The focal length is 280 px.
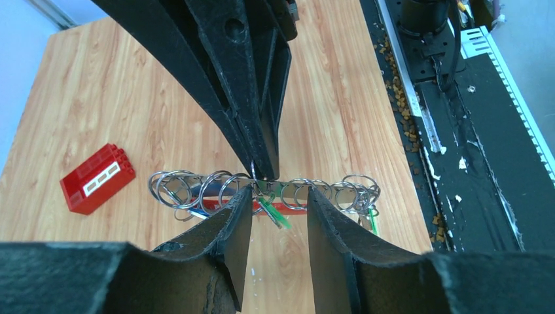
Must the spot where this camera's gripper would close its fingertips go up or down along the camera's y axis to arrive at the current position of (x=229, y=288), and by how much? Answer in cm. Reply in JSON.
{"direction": "down", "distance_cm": 1.8}

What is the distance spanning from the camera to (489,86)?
1.196 ft

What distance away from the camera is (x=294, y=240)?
0.353m

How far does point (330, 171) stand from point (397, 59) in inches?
7.96

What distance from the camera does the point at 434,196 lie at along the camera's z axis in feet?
1.115

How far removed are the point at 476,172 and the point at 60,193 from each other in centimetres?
62.7

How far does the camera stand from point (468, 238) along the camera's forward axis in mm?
309

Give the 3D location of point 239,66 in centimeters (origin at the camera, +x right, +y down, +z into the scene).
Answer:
(-1.8, -3.9, 11.7)

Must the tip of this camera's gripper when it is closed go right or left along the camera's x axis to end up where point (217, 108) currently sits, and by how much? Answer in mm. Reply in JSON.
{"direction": "left", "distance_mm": 29}

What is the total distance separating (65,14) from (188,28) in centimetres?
83.3

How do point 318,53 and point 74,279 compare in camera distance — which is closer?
point 74,279

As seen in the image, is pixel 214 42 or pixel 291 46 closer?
pixel 214 42

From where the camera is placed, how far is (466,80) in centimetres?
37.5

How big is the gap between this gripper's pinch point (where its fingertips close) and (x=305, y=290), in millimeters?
226

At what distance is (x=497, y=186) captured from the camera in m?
0.319

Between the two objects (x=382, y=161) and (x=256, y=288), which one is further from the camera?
(x=382, y=161)

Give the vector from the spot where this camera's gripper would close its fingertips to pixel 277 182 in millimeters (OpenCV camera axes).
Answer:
(-1, -5, 7)

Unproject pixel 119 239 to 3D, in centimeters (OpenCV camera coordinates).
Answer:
(-24.1, 11.8, 41.4)

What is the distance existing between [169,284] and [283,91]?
13.5 cm

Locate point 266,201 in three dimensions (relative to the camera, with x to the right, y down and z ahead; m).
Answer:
(-0.009, 0.024, 0.159)

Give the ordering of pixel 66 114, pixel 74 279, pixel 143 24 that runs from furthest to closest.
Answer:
1. pixel 66 114
2. pixel 143 24
3. pixel 74 279

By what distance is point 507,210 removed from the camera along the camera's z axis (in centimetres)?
30.7

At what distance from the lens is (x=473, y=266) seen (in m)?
0.033

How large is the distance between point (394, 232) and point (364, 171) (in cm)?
8.2

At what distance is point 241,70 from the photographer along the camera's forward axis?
0.118 metres

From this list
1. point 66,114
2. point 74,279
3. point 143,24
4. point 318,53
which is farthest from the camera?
point 66,114

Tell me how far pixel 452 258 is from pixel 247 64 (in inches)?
4.08
